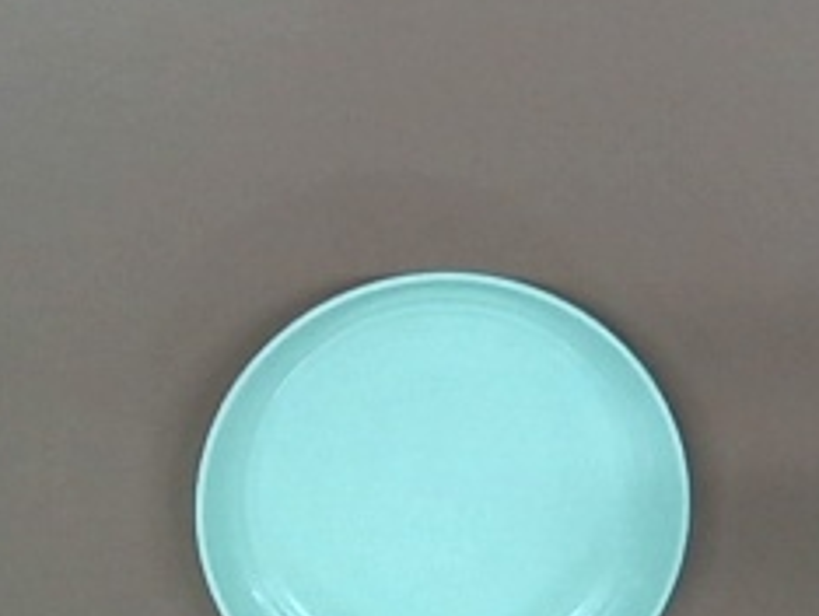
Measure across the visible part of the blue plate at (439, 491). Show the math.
Actual size ≈ 19.7 cm
Opposite edges: (197, 507), (687, 507)
Size in pixels = 687 - 197 = 490 px
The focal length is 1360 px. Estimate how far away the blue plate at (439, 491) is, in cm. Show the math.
Depth = focal length · actual size / size in pixels = 1360 · 19.7 / 490 = 54.7 cm
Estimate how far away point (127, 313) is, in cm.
54.8
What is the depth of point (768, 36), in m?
0.542
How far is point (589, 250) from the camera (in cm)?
55.3
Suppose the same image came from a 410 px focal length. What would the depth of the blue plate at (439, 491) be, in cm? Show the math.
Depth = focal length · actual size / size in pixels = 410 · 19.7 / 490 = 16.5 cm
